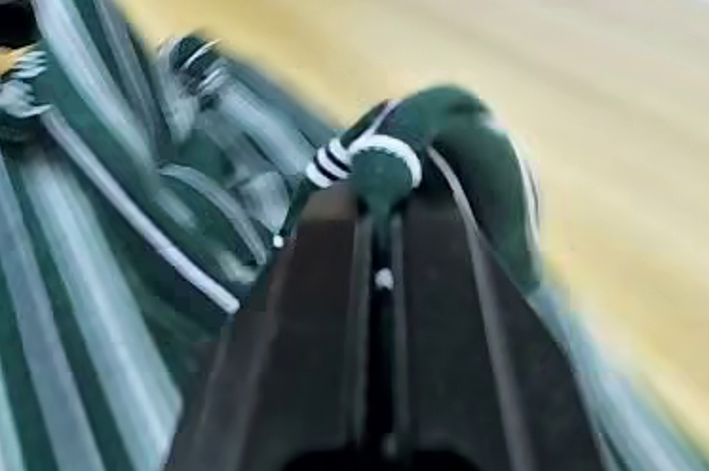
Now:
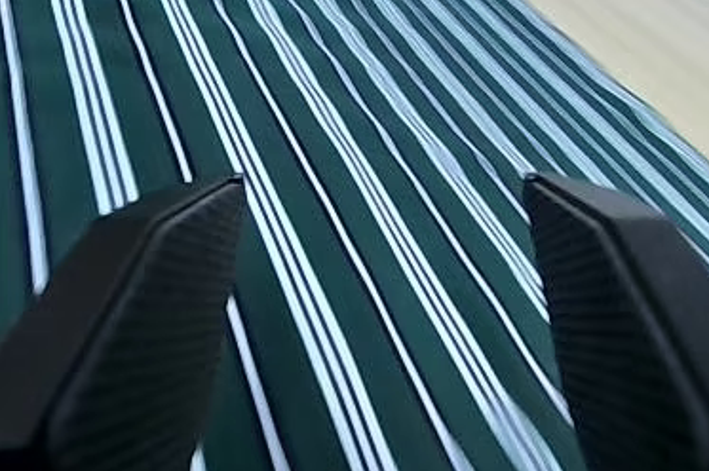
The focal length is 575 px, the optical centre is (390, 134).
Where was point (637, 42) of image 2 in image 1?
out of view
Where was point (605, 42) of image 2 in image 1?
out of view
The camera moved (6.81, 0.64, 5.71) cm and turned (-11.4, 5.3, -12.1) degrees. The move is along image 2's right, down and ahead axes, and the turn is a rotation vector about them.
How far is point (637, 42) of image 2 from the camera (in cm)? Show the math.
Match in image 1: out of view, so can't triangulate
Estimated depth ≈ 39.3 cm
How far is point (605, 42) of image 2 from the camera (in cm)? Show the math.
Match in image 1: out of view, so can't triangulate
Estimated depth ≈ 37.7 cm
